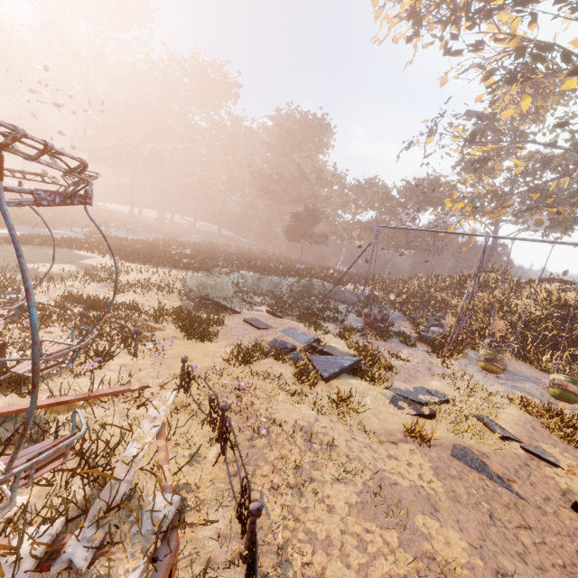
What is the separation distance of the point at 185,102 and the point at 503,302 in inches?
2598

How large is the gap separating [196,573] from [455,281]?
3206 centimetres

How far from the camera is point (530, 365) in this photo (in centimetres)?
1549

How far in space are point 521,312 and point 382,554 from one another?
20.8 m

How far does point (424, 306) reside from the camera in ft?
89.2

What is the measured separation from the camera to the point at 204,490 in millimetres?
4098

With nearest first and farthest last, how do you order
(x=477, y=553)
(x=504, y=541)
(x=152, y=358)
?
(x=477, y=553), (x=504, y=541), (x=152, y=358)

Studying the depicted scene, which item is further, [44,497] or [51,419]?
[51,419]

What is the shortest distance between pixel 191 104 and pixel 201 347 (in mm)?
60658

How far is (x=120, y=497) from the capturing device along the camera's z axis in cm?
305

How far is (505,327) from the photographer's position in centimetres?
1820

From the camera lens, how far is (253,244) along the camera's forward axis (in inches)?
3147

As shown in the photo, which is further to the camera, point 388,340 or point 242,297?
point 242,297

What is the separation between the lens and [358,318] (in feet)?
62.5

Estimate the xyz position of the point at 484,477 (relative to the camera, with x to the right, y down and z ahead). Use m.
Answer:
(4.07, 3.92, 6.02)

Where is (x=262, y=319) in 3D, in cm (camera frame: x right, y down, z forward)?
(-135, 153, 1462)

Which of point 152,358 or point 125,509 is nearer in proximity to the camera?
point 125,509

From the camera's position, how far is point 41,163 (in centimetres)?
219

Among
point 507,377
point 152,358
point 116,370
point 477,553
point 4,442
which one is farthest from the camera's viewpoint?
point 507,377

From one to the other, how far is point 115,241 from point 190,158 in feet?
186

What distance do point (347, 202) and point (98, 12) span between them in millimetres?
52220

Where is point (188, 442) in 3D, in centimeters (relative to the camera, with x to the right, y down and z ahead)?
(-166, 254, 476)

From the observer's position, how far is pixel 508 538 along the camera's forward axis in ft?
15.4
